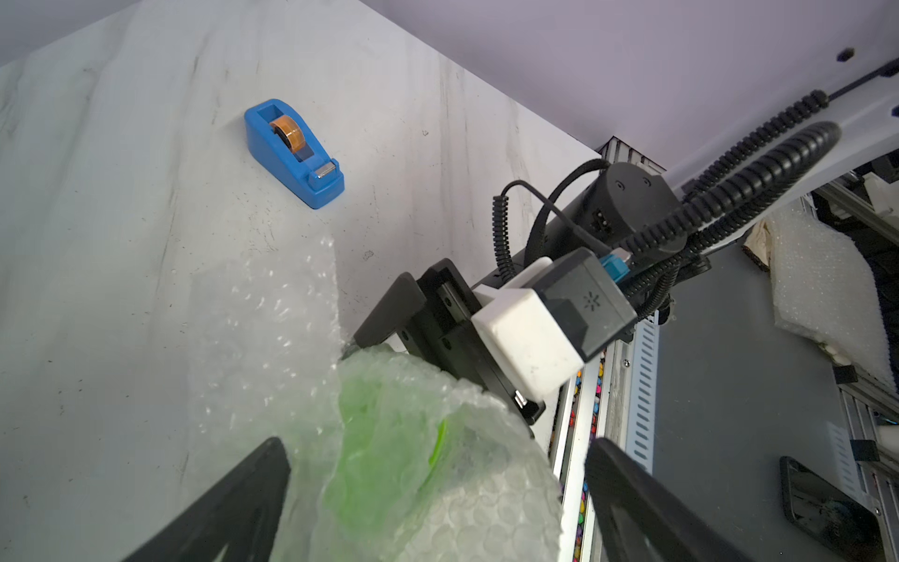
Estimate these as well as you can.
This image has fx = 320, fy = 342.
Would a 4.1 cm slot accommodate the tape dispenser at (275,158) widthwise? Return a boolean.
False
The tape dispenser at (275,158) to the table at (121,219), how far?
Approx. 15.3 cm
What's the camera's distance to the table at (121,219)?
Approx. 31.0 cm
